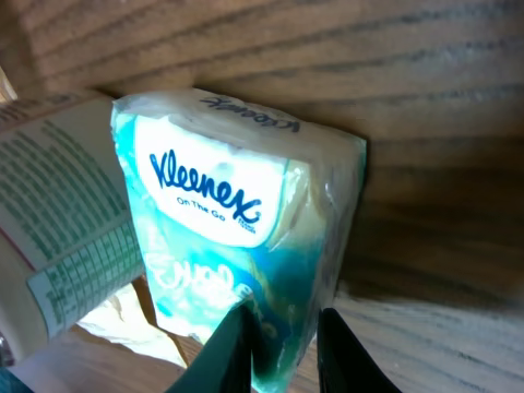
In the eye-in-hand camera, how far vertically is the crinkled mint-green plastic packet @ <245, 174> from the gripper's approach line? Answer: Offset is 47 mm up.
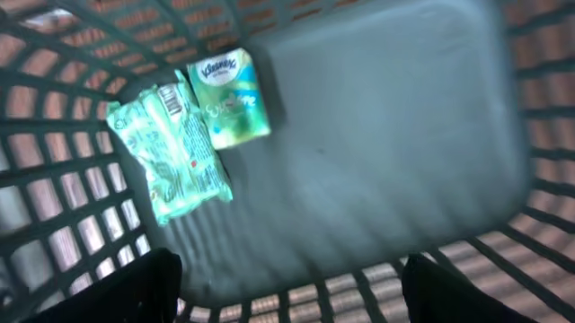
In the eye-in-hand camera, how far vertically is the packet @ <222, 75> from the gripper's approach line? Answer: Offset is 31 mm up.
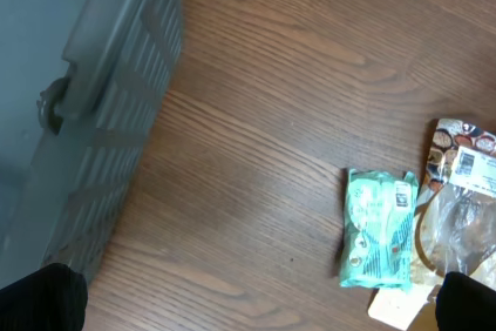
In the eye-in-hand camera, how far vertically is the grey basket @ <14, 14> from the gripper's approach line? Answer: Offset is 30 mm up.
